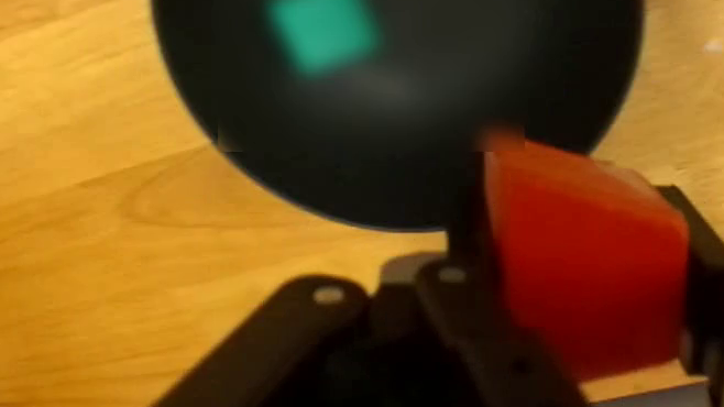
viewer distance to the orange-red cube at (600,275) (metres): 0.13
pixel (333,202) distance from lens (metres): 0.32
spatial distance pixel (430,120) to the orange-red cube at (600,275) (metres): 0.22
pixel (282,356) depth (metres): 0.11
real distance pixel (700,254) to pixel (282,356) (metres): 0.07
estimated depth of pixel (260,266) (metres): 0.43
